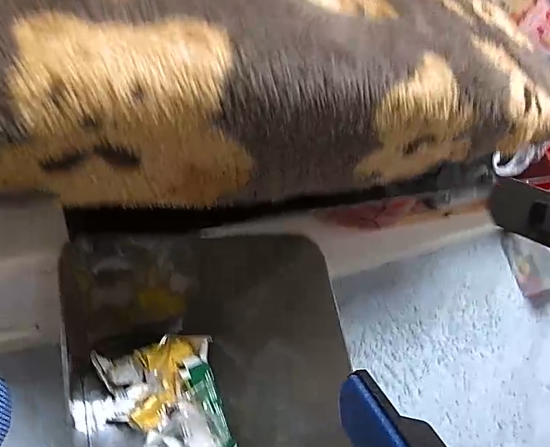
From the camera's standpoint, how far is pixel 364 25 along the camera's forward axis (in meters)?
0.219

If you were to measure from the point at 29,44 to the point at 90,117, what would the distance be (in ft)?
0.111

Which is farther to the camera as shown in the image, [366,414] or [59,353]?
[59,353]

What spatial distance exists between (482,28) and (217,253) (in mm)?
317

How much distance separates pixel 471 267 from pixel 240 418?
23.97 inches

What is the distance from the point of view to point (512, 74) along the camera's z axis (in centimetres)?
30.1

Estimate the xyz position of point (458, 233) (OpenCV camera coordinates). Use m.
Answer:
(0.354, 0.014, 0.787)

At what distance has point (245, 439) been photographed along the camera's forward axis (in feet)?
1.270

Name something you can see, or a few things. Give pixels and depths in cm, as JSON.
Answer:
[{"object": "pale blue carpet", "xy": [446, 340], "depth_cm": 68.7}]

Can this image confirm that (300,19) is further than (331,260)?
No

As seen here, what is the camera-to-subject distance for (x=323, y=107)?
0.191m

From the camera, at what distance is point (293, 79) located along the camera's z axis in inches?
6.82

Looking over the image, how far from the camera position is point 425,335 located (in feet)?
2.204

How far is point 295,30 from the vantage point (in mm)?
185

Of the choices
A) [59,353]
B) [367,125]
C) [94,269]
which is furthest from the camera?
[59,353]

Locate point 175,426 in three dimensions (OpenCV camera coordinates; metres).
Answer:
(-0.091, 0.199, 0.386)

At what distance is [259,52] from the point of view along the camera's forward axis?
16.5 cm

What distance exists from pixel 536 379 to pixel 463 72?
0.790m
